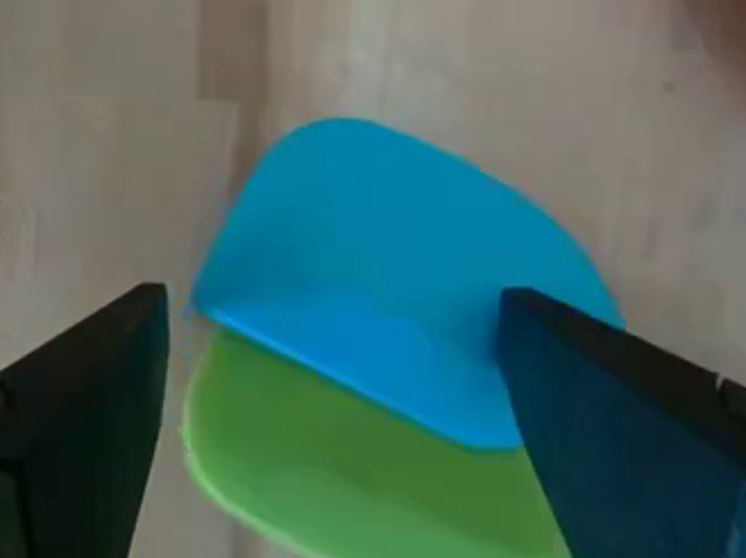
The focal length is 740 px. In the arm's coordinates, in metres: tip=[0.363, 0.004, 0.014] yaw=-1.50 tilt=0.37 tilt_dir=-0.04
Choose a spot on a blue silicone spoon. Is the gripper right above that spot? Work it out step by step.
Blue silicone spoon: pixel (400, 284)
Where the gripper would land: (337, 316)
Error right in the picture ~ 0.009 m
Error up in the picture ~ 0.005 m
Picture right, in the arm's axes = (cos(yaw), sin(yaw)) = (cos(-1.50), sin(-1.50)) = (0.071, -0.997)
Picture up, in the arm's axes = (-sin(yaw), cos(yaw)) = (0.997, 0.071)
Move = error right * picture right + error up * picture up = 0.009 * (0.071, -0.997) + 0.005 * (0.997, 0.071) = (0.006, -0.009) m
New position = tip + move = (0.363, 0.004) + (0.006, -0.009) = (0.369, -0.005) m
Length of the move = sqrt(0.006**2 + (-0.009)**2) = 0.011 m
Lined up (within 0.02 m)? 0.011 < 0.02, so yes
